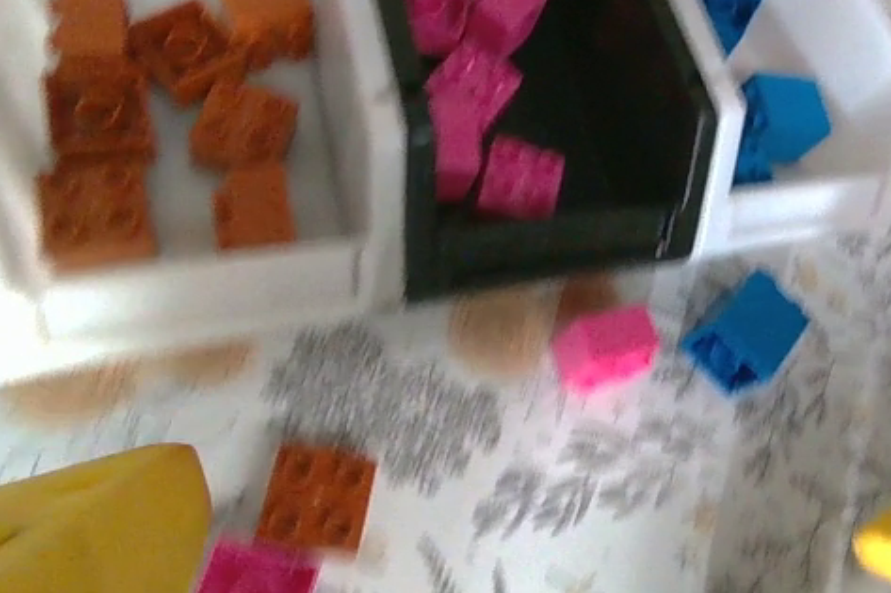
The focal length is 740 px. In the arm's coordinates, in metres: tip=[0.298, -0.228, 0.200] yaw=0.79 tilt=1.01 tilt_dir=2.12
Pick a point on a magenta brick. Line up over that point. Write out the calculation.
Magenta brick: at (611, 345)
Going straight down, the gripper lands at: (372, 566)
Error right in the picture: about 0.074 m
Error up in the picture: about 0.073 m
Picture right, in the arm's axes = (cos(yaw), sin(yaw)) = (cos(0.79), sin(0.79)) = (0.704, 0.710)
Picture up, in the arm's axes = (-sin(yaw), cos(yaw)) = (-0.710, 0.704)
Move = error right * picture right + error up * picture up = 0.074 * (0.704, 0.710) + 0.073 * (-0.710, 0.704) = (0.000, 0.104) m
Target = tip + move = (0.298, -0.228) + (0.000, 0.104) = (0.298, -0.124) m
Length of the move = sqrt(0.000^2 + 0.104^2) = 0.104 m
Already lined up (within 0.02 m)? 0.104 >= 0.02, so no
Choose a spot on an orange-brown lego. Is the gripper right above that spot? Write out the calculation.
Orange-brown lego: at (317, 496)
Going straight down, the gripper lands at: (372, 566)
Error right in the picture: about -0.022 m
Error up in the picture: about 0.018 m
Picture right, in the arm's axes = (cos(yaw), sin(yaw)) = (cos(0.79), sin(0.79)) = (0.704, 0.710)
Picture up, in the arm's axes = (-sin(yaw), cos(yaw)) = (-0.710, 0.704)
Move = error right * picture right + error up * picture up = -0.022 * (0.704, 0.710) + 0.018 * (-0.710, 0.704) = (-0.028, -0.003) m
Target = tip + move = (0.298, -0.228) + (-0.028, -0.003) = (0.270, -0.231) m
Length of the move = sqrt((-0.028)^2 + (-0.003)^2) = 0.028 m
Lined up (within 0.02 m)? 0.028 >= 0.02, so no
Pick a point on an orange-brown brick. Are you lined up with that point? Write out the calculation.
Orange-brown brick: at (95, 219)
Going straight down, the gripper lands at: (372, 566)
Error right in the picture: about -0.105 m
Error up in the picture: about 0.099 m
Picture right, in the arm's axes = (cos(yaw), sin(yaw)) = (cos(0.79), sin(0.79)) = (0.704, 0.710)
Picture up, in the arm's axes = (-sin(yaw), cos(yaw)) = (-0.710, 0.704)
Move = error right * picture right + error up * picture up = -0.105 * (0.704, 0.710) + 0.099 * (-0.710, 0.704) = (-0.144, -0.005) m
Target = tip + move = (0.298, -0.228) + (-0.144, -0.005) = (0.154, -0.233) m
Length of the move = sqrt((-0.144)^2 + (-0.005)^2) = 0.144 m
Lined up (within 0.02 m)? 0.144 >= 0.02, so no
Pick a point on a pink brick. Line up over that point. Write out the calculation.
Pink brick: at (522, 176)
Going straight down, the gripper lands at: (372, 566)
Error right in the picture: about 0.040 m
Error up in the picture: about 0.144 m
Picture right, in the arm's axes = (cos(yaw), sin(yaw)) = (cos(0.79), sin(0.79)) = (0.704, 0.710)
Picture up, in the arm's axes = (-sin(yaw), cos(yaw)) = (-0.710, 0.704)
Move = error right * picture right + error up * picture up = 0.040 * (0.704, 0.710) + 0.144 * (-0.710, 0.704) = (-0.074, 0.130) m
Target = tip + move = (0.298, -0.228) + (-0.074, 0.130) = (0.224, -0.098) m
Length of the move = sqrt((-0.074)^2 + 0.130^2) = 0.150 m
Already lined up (within 0.02 m)? 0.150 >= 0.02, so no
